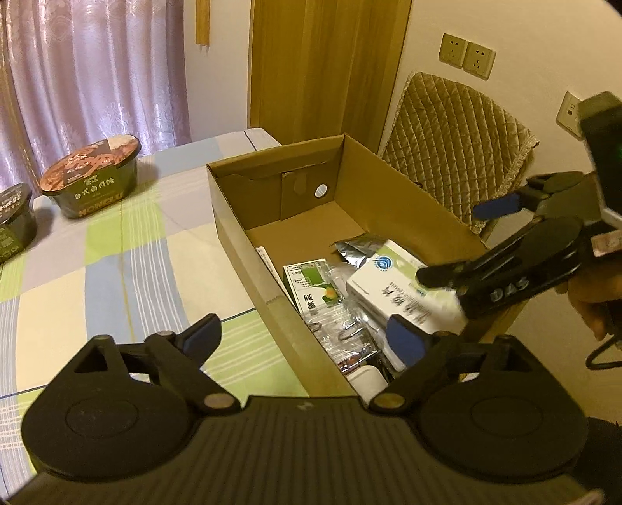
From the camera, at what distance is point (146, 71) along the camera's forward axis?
100.5cm

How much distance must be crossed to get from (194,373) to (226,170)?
0.307 m

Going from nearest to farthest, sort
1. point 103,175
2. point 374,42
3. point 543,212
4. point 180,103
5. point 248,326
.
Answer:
1. point 543,212
2. point 248,326
3. point 103,175
4. point 374,42
5. point 180,103

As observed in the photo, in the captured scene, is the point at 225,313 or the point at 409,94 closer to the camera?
the point at 225,313

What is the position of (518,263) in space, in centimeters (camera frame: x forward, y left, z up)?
(12.6, -11.5, -0.8)

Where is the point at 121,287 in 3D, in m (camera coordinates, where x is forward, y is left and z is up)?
(0.340, 0.253, -0.053)

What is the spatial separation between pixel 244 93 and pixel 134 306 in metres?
0.558

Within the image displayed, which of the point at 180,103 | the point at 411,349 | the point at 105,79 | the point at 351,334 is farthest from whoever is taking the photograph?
the point at 180,103

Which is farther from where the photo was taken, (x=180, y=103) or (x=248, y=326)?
(x=180, y=103)

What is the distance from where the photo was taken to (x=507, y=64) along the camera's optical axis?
0.479m

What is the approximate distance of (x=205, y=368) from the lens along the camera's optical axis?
0.287m

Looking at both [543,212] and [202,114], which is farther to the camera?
[202,114]

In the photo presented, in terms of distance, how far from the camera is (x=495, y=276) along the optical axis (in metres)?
0.134

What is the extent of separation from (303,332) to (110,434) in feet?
0.542

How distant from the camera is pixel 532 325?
0.664 m

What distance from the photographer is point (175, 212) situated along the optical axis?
449 millimetres

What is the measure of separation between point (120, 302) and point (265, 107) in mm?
554

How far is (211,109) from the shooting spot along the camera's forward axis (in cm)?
90.3

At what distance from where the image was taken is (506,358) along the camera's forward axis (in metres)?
0.073

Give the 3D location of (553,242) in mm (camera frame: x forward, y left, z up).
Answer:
(116, -136, 4)

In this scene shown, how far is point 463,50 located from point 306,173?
24.49 inches

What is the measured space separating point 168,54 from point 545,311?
174.9 cm

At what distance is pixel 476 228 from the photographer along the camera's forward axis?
0.659 metres
